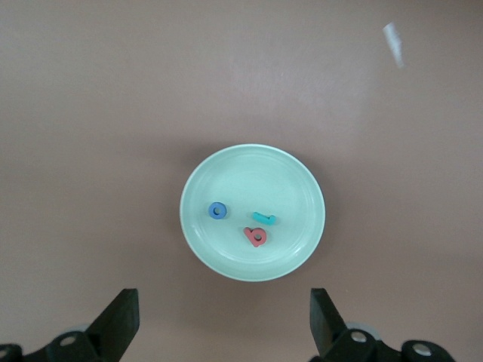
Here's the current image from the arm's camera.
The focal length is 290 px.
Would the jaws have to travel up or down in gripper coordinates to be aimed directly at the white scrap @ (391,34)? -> For pointing at the white scrap @ (391,34), the required vertical shift in gripper coordinates is up.
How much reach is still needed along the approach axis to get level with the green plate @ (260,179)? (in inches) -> 9.9 in along the approach axis.
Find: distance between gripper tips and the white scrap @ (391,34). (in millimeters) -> The fingertips are 371 mm from the white scrap @ (391,34).
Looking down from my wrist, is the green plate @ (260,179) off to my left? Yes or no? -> no
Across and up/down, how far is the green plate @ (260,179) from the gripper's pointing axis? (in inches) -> The alignment correction needed for the green plate @ (260,179) in the gripper's own frame is 1.3 in right and 1.9 in up.
